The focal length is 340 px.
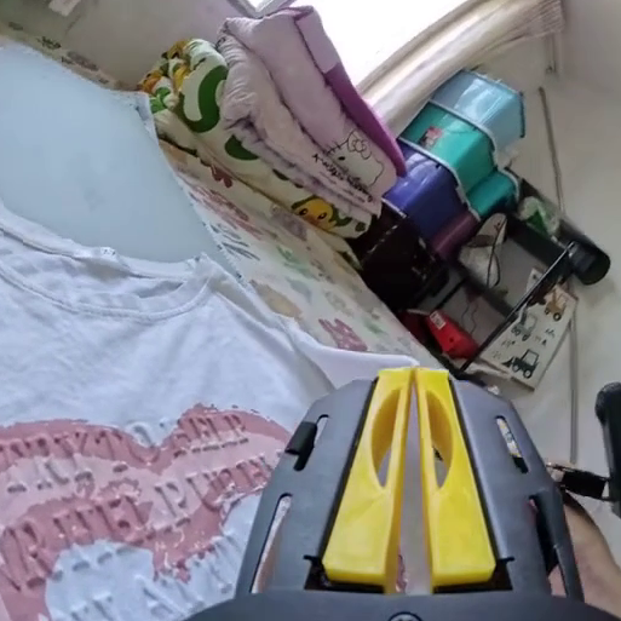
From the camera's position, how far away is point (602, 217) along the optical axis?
174.7 centimetres

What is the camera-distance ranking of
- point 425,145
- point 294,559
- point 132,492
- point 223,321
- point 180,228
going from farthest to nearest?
1. point 425,145
2. point 180,228
3. point 223,321
4. point 132,492
5. point 294,559

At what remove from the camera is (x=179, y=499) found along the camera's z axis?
0.14m

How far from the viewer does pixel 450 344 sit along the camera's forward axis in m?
1.75

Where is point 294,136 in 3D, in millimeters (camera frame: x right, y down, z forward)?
(-71, -518, 975)

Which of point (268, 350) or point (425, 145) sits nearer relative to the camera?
point (268, 350)

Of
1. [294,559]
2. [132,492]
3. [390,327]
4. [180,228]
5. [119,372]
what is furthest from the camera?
[390,327]

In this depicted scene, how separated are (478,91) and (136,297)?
2.11 m

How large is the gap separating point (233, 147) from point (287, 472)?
1003 mm

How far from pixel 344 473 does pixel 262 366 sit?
227mm

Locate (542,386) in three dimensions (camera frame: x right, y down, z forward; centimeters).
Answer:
(146.1, 46.3, 176.7)

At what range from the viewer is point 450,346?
174.1 centimetres

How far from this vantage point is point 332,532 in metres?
0.06

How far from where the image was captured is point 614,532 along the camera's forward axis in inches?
47.37

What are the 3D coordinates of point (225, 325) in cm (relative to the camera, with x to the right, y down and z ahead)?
(-7.7, 1.2, 31.1)

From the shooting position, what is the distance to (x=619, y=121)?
5.777 feet

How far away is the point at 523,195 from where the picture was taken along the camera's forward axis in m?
1.87

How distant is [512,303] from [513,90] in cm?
126.6

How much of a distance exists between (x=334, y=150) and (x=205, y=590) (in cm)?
116.5

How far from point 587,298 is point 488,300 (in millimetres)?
690

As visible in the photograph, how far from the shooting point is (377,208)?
134.0 centimetres

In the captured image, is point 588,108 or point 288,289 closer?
point 288,289

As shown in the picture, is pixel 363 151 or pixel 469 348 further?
pixel 469 348
